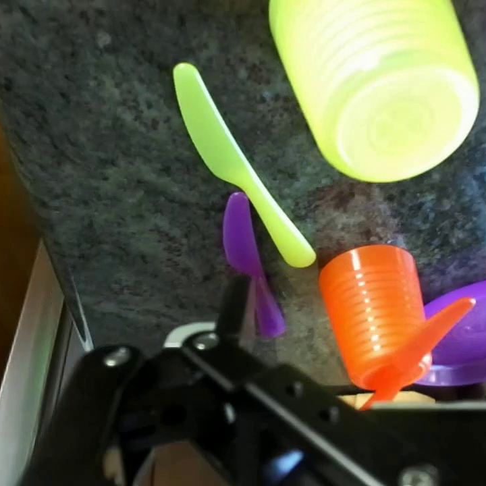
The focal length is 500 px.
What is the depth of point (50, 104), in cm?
24.2
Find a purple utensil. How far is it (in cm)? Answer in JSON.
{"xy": [239, 241], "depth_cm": 33.6}
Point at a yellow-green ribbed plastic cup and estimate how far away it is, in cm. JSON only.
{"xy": [374, 55], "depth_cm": 15.6}
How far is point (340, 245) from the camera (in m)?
0.356
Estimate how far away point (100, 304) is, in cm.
37.9
